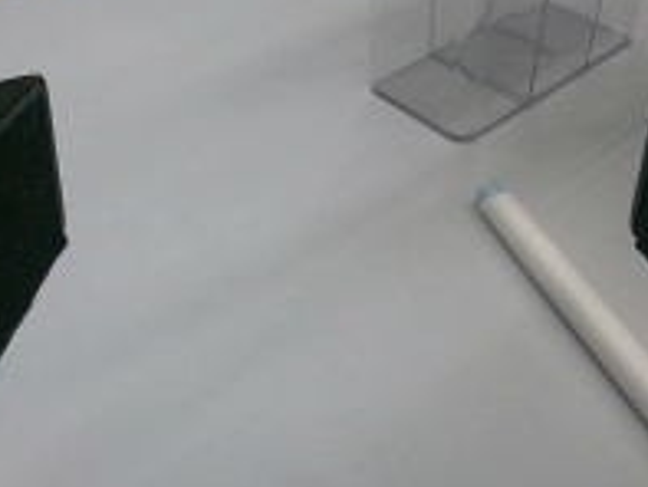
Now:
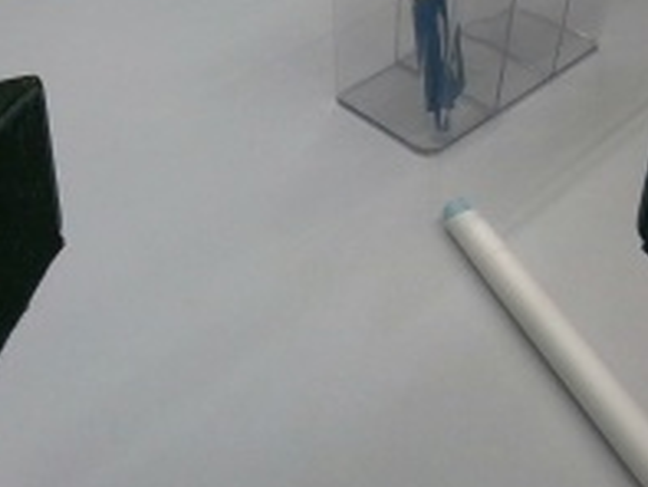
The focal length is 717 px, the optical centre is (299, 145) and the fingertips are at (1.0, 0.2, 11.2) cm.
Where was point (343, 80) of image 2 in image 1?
[379, 71]
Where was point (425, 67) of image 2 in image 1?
[460, 59]
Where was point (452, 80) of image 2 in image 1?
[485, 71]
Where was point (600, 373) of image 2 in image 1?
[634, 348]
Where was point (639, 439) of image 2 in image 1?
out of view
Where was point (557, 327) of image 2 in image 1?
[591, 304]
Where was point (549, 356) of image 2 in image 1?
[583, 332]
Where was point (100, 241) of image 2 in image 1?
[126, 229]
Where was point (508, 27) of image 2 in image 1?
[541, 22]
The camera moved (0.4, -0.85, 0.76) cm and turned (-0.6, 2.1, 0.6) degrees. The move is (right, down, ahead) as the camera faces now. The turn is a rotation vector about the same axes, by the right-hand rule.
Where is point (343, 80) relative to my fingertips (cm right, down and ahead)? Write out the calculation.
Same point in image 1: (379, 71)
Lens distortion: small
Corrected for the turn = (379, 71) rotated by (0.6, -2.1, -0.6) degrees = (352, 63)
Shift in y = 63 - 80 = -17 px
Pixels from centre = 63 - 145 = -82 px
Depth = (focal length × move down - pixels from centre × move ahead) / shift = (717 × (-0.85) - (-82) × 0.76) / (-17) = (-609.45 - (-62.32)) / (-17) = -547.13 / (-17) = 32.2 cm
Right of the camera = (x - centre x) × depth / focal length = (343 - 299) × 32.2 / 717 = 2.0 cm
Down from the camera = (y - centre y) × depth / focal length = (80 - 145) × 32.2 / 717 = -2.9 cm
From the fingertips = (right, down, depth) - fingertips = (2.0, -2.9, 32.2) - (1.0, 0.2, 11.2) = (1.0, -3.1, 21.0) cm
Between the fingers? no
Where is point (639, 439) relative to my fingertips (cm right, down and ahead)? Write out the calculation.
Same point in image 1: out of view, so can't triangulate
Depth by eye ≈ 18.6 cm
Right of the camera = (x - centre x) × depth / focal length = (639 - 299) × 18.6 / 717 = 8.8 cm
Down from the camera = (y - centre y) × depth / focal length = (439 - 145) × 18.6 / 717 = 7.6 cm
From the fingertips = (right, down, depth) - fingertips = (8.8, 7.6, 18.6) - (1.0, 0.2, 11.2) = (7.8, 7.4, 7.4) cm
Between the fingers? no
